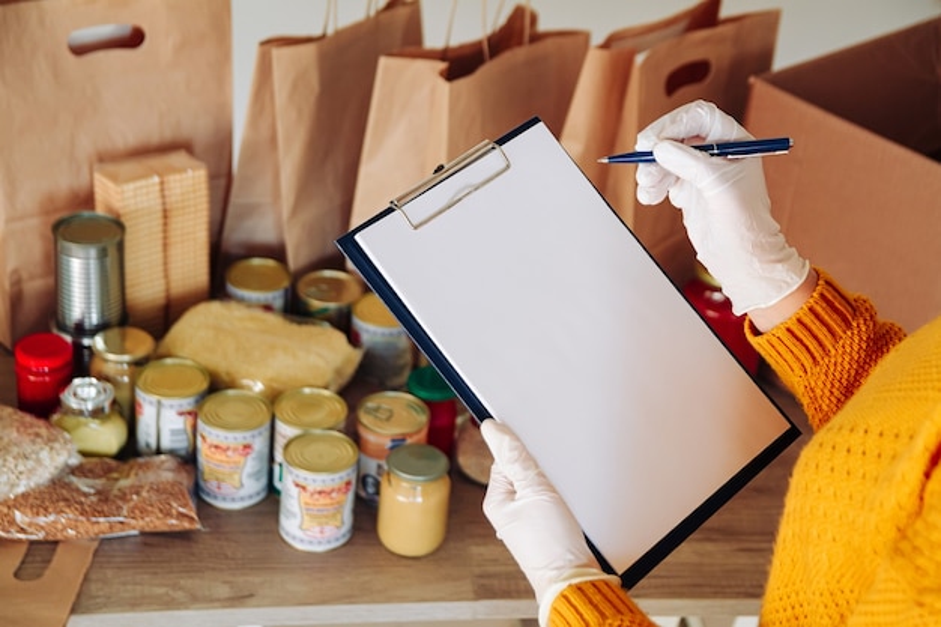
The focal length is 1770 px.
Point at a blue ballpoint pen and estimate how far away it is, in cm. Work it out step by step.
Pixel: (713, 151)
Edges: (599, 160), (792, 145)
Span in the image = sqrt((792 - 599)**2 + (160 - 145)**2) = 194 px
True span ~ 13.3 cm
Distance = focal length * true span / span in the image = 1770 * 13.3 / 194 = 121.3 cm
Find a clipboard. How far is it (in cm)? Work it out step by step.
Pixel: (571, 343)
Edges: (427, 181), (716, 510)
Span in the image = sqrt((716 - 427)**2 + (510 - 181)**2) = 438 px
True span ~ 30.2 cm
Distance = focal length * true span / span in the image = 1770 * 30.2 / 438 = 122.0 cm
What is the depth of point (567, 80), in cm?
162.6
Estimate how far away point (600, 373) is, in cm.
123.0
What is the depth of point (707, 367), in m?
1.265
